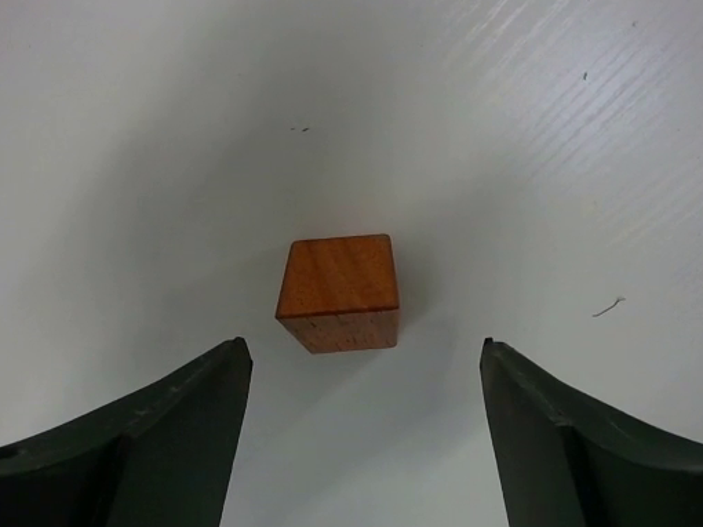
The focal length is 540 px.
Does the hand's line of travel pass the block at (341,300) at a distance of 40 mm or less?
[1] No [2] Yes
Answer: 2
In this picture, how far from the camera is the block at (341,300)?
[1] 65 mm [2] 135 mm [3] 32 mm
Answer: 2
